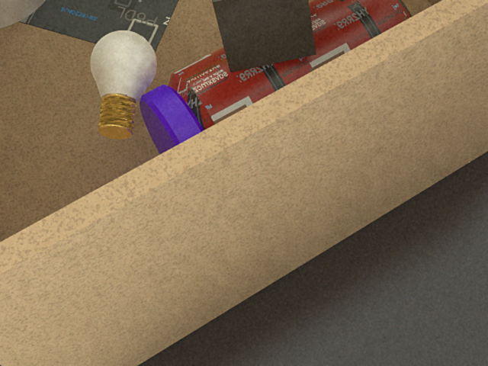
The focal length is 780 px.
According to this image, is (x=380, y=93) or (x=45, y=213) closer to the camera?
(x=380, y=93)

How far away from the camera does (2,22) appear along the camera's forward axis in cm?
45.1

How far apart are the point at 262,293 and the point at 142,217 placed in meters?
0.162

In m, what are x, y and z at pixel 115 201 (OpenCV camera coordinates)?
(-0.037, 0.005, 0.226)

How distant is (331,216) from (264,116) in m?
0.128

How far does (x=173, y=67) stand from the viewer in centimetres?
44.4

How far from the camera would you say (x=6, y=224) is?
0.403m

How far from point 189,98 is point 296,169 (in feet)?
0.324

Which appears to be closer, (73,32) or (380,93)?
(380,93)

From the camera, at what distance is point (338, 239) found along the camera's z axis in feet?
1.301

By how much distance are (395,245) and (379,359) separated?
6.0 cm

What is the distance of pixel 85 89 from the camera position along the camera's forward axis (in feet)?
1.436

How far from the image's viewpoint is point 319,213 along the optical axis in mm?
341

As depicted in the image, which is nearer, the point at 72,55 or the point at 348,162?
the point at 348,162

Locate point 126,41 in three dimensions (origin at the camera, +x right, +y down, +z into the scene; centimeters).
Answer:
(-5.5, -6.7, 36.7)

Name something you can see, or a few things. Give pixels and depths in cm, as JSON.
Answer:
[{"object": "bulb", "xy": [121, 79], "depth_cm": 36.6}]

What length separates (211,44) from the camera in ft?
1.478

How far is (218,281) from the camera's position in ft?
1.112
